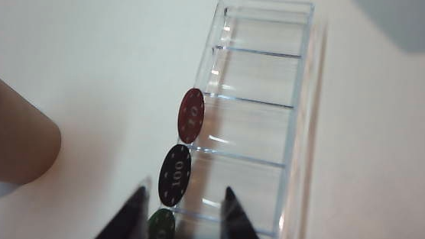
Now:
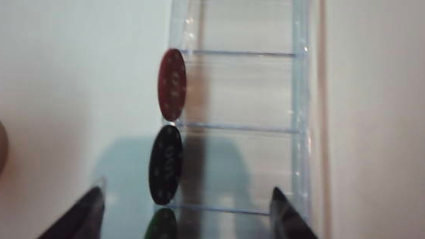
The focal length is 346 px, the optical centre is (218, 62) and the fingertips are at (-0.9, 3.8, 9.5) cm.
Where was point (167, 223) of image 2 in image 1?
[166, 222]
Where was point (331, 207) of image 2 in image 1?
[305, 237]
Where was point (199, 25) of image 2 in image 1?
[222, 76]
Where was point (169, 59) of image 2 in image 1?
[191, 95]
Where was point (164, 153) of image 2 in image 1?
[174, 165]
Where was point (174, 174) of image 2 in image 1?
[181, 186]
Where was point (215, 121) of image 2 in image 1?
[221, 150]
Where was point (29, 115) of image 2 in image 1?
[80, 124]
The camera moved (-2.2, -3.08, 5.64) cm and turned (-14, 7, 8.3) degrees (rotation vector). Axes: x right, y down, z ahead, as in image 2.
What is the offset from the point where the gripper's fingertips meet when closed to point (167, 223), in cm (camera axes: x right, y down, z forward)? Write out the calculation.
Match in image 1: (166, 222)
Lens distortion: small
Corrected for the turn = (166, 222) rotated by (14, -7, -8.3) degrees = (144, 139)
Disparity in y = 139 - 223 = -84 px
Pixels from centre = 139 - 62 = 77 px
Depth = (focal length · move down - pixels from centre · move ahead) / disparity = (346 · (-3.08) - 77 · 5.64) / (-84) = (-1065.68 - 434.28) / (-84) = -1499.96 / (-84) = 17.9 cm
Right of the camera = (x - centre x) · depth / focal length = (167 - 218) · 17.9 / 346 = -2.6 cm
Down from the camera = (y - centre y) · depth / focal length = (223 - 62) · 17.9 / 346 = 8.3 cm
Offset = (right, down, depth) - fingertips = (-2.6, 8.3, 17.9) - (-0.9, 3.8, 9.5) = (-1.7, 4.5, 8.4) cm
Would the fingertips close on that exact spot? no
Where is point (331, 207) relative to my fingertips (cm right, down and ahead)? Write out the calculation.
Match in image 1: (305, 237)
Lens distortion: small
Corrected for the turn = (305, 237) rotated by (14, -7, -8.3) degrees = (272, 129)
Disparity in y = 129 - 207 = -78 px
Pixels from centre = 129 - 62 = 67 px
Depth = (focal length · move down - pixels from centre · move ahead) / disparity = (346 · (-3.08) - 67 · 5.64) / (-78) = (-1065.68 - 377.88) / (-78) = -1443.56 / (-78) = 18.5 cm
Right of the camera = (x - centre x) · depth / focal length = (331 - 218) · 18.5 / 346 = 6.0 cm
Down from the camera = (y - centre y) · depth / focal length = (207 - 62) · 18.5 / 346 = 7.8 cm
Offset = (right, down, depth) - fingertips = (6.0, 7.8, 18.5) - (-0.9, 3.8, 9.5) = (6.9, 4.0, 9.0) cm
Would the fingertips close on that exact spot? no
